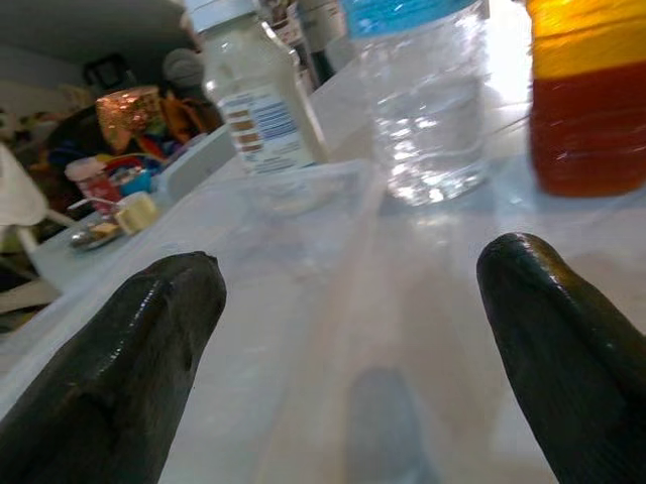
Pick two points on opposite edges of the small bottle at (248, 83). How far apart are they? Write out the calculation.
Real size ≈ 5.7 cm
Opposite edges: (207, 97), (298, 68)
Apparent size = sqrt((298 - 207)^2 + (97 - 68)^2) = 96 px
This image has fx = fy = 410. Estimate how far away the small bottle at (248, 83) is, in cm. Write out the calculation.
Distance from the camera = focal length * real size / apparent size = 410 * 5.7 / 96 = 24.3 cm
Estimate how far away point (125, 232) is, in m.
1.106
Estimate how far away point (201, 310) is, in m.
0.088
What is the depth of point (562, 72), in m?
0.169
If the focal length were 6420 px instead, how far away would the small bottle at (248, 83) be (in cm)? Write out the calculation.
Distance from the camera = focal length * real size / apparent size = 6420 * 5.7 / 96 = 381.2 cm
